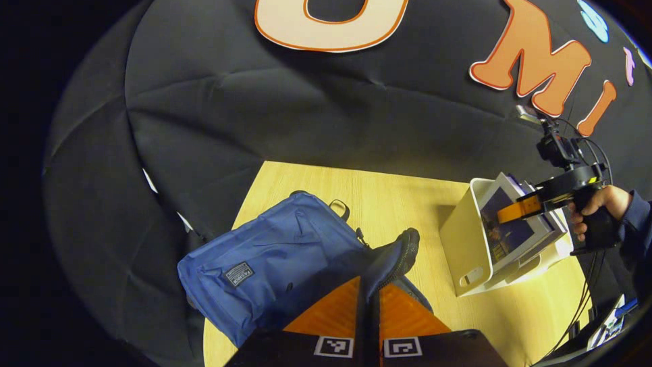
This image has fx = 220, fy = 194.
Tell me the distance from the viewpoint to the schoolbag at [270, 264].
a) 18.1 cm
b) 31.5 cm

b

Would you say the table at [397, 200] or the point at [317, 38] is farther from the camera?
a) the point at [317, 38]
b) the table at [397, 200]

b

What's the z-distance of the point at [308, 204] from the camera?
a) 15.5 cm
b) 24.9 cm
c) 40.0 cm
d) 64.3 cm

c

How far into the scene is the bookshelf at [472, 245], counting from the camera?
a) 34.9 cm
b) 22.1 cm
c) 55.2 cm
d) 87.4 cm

a

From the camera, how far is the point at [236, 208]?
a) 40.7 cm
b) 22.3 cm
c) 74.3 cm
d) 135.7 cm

c

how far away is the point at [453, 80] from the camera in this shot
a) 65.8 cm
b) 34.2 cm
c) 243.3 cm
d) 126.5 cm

b

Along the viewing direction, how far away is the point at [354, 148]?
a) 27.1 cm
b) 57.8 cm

b

